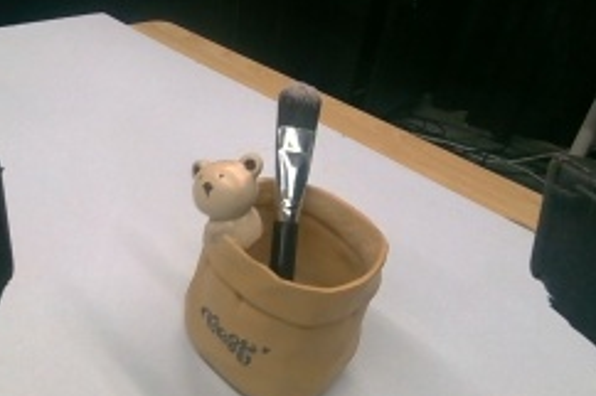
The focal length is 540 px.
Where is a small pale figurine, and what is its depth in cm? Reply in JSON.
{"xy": [222, 178], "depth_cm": 21.6}
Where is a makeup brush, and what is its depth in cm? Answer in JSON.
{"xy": [299, 97], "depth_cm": 25.8}
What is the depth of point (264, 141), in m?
0.45
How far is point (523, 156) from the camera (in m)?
1.92
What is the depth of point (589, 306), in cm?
7.7
